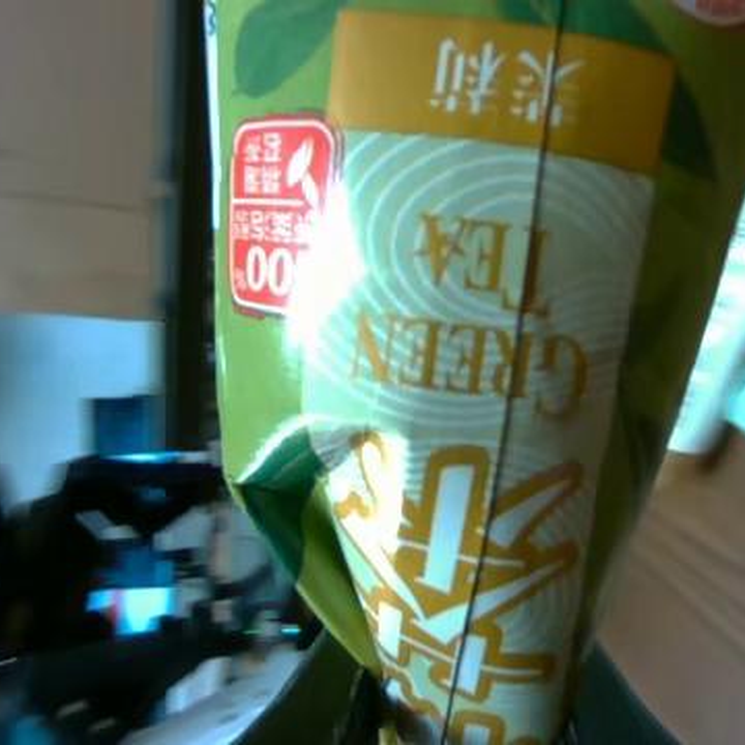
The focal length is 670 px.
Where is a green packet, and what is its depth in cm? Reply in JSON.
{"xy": [489, 152], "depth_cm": 5.6}
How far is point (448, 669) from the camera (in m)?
0.066
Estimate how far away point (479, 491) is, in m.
0.061
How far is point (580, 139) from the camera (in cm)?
5.6
